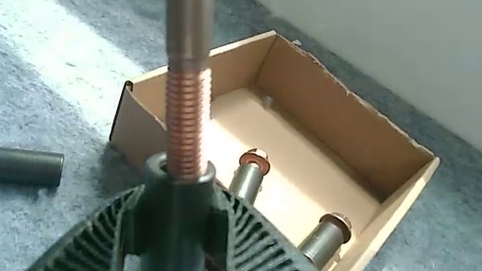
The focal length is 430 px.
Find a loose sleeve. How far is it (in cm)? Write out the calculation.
Location: (28, 166)
Endpoints: (24, 185), (28, 150)
Apparent size = sqrt((28 - 24)^2 + (185 - 150)^2) = 35 px
True size: about 1.8 cm
Distance = focal length * true size / apparent size = 430 * 1.8 / 35 = 22.1 cm
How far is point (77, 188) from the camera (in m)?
0.237
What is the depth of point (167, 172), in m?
0.103
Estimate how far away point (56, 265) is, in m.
0.087
